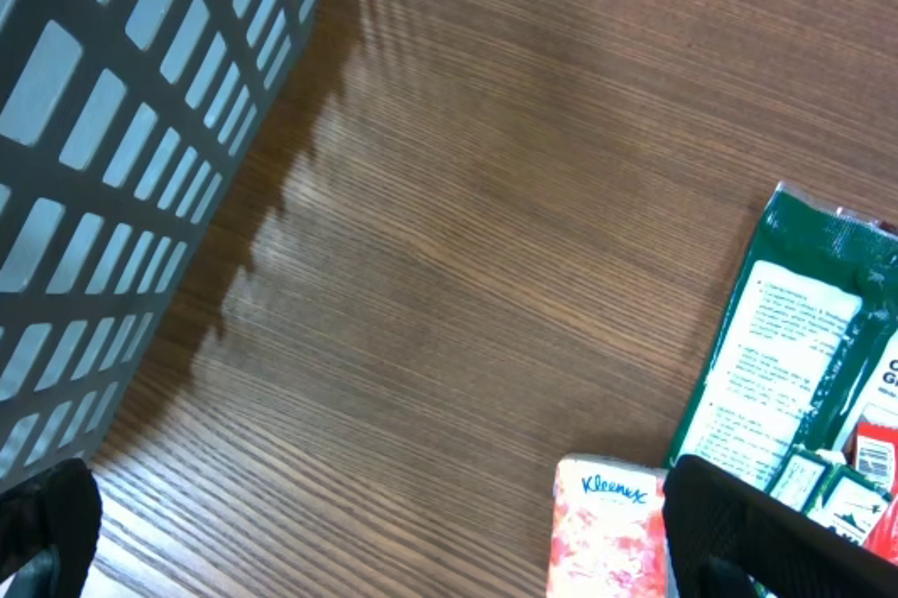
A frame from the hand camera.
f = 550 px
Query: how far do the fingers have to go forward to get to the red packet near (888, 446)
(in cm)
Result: 13.7 centimeters
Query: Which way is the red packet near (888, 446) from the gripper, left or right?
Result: Right
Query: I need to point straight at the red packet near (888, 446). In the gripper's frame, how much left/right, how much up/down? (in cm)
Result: Right 24.8 centimeters and down 11.2 centimeters
